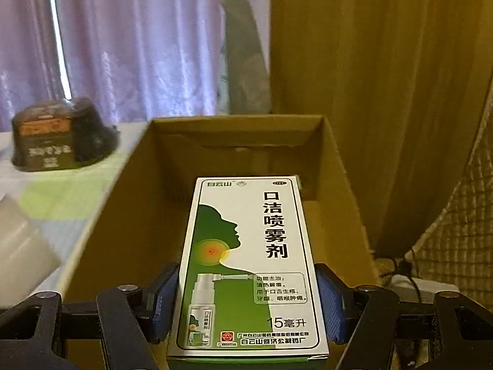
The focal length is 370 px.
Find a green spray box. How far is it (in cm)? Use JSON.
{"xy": [247, 295], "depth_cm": 12.5}
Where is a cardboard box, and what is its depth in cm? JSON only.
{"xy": [139, 230], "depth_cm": 38.1}
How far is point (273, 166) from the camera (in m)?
0.462
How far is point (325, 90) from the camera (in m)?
0.686
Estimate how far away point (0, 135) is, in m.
0.688
